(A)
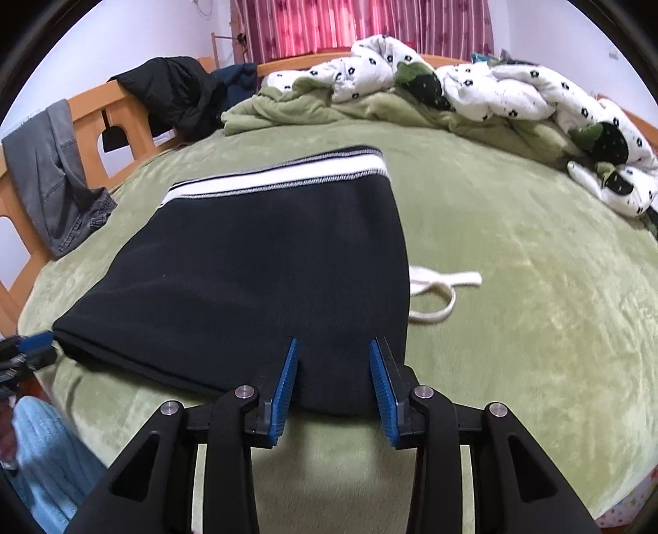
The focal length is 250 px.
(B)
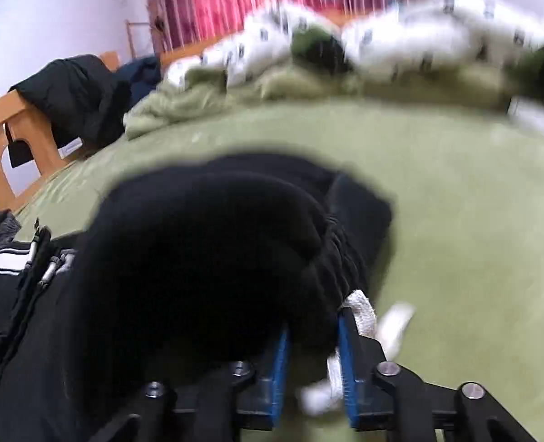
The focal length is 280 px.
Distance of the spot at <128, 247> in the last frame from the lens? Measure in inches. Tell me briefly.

It's roughly 3.2 inches from the lens.

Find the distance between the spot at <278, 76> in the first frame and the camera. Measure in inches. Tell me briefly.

29.7 inches.

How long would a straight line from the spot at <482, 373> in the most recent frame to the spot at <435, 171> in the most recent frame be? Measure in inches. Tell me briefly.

Around 10.1 inches, point to point.

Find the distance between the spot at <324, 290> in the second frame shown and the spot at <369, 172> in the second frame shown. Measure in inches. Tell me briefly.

About 9.4 inches, straight-line.

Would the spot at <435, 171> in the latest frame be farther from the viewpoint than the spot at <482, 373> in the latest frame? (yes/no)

Yes

